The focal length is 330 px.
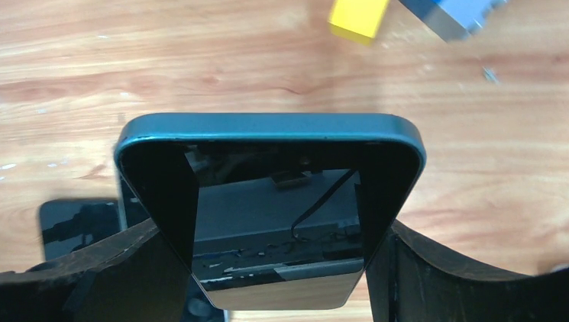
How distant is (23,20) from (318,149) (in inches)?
10.65

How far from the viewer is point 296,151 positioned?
2.76 inches

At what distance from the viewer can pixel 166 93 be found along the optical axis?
0.225 m

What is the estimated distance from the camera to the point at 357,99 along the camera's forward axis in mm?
204

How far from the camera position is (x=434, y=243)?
0.301ft

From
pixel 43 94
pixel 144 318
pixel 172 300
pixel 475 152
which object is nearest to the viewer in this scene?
pixel 144 318

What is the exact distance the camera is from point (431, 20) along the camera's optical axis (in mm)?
181

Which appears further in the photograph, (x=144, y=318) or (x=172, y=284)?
(x=172, y=284)

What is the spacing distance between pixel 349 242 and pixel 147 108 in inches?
7.07

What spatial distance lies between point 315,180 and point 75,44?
231 millimetres

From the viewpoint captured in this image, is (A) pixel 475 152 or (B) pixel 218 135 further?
(A) pixel 475 152

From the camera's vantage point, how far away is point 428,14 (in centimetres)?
17.8

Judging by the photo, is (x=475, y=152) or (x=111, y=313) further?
(x=475, y=152)

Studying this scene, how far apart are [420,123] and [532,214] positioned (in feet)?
0.292

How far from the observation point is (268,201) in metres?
0.088

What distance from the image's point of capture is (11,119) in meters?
0.248

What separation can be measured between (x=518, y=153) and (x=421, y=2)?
0.107m

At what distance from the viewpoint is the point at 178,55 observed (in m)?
0.219

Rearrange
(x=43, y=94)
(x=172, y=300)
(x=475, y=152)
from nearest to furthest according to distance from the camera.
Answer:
(x=172, y=300) < (x=475, y=152) < (x=43, y=94)

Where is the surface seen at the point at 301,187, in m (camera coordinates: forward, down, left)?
(0.082, 0.007, -0.004)

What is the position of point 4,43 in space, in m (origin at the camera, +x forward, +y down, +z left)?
(0.240, -0.084, 0.201)

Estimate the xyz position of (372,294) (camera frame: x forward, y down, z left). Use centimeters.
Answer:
(11.9, 4.9, -3.2)

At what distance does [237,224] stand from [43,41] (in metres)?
0.232
